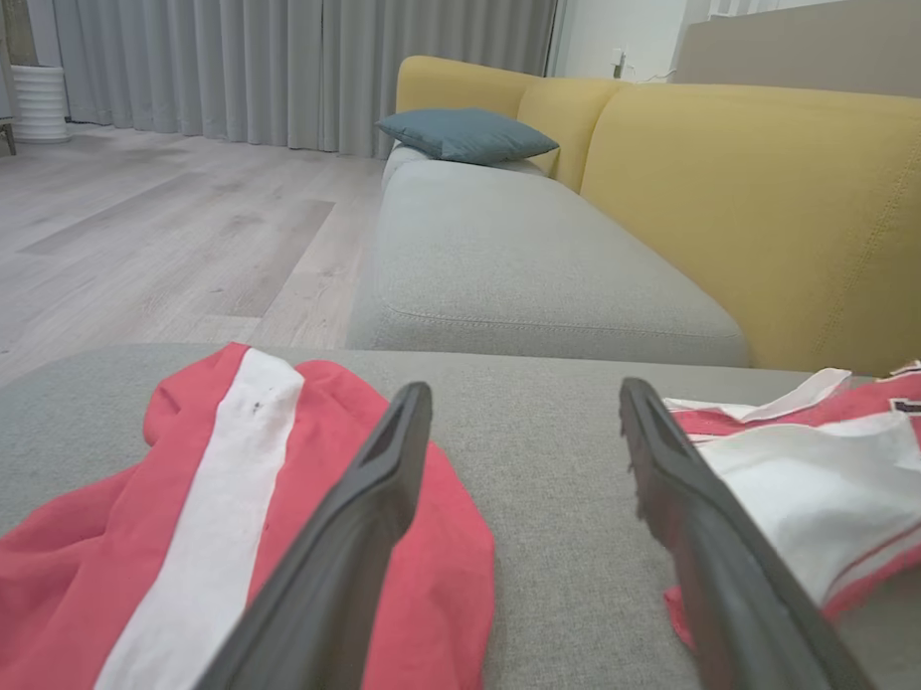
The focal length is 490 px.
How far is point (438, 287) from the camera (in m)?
0.62
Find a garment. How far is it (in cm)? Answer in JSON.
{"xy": [117, 584], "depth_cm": 17.7}
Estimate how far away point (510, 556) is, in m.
0.24
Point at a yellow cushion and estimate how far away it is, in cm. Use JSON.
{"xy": [842, 206], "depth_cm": 62.1}
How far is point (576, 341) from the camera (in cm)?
62.3
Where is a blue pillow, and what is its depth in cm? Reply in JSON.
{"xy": [454, 134], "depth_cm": 155.2}
